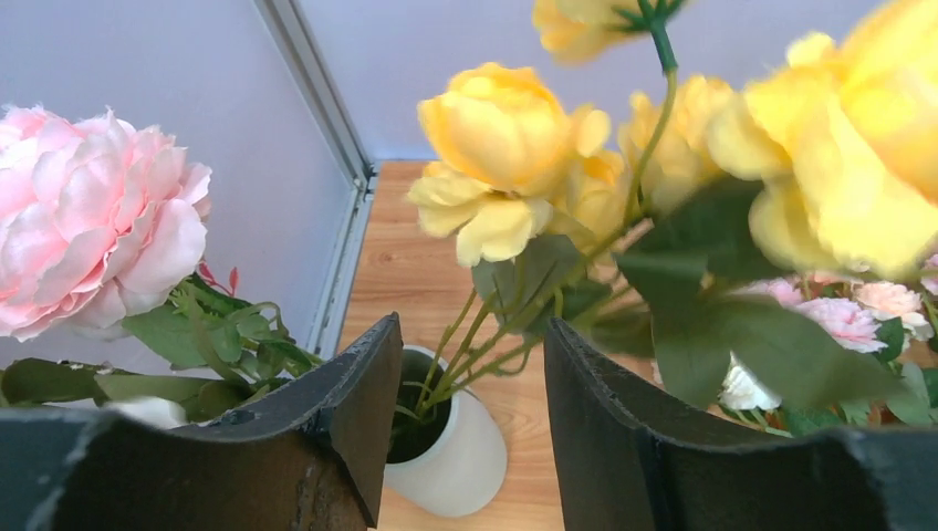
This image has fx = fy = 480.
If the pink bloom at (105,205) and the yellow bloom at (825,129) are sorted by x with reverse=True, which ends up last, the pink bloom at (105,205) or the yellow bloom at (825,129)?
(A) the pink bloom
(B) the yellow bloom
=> (A) the pink bloom
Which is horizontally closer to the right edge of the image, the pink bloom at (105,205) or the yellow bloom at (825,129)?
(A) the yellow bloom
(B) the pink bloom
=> (A) the yellow bloom
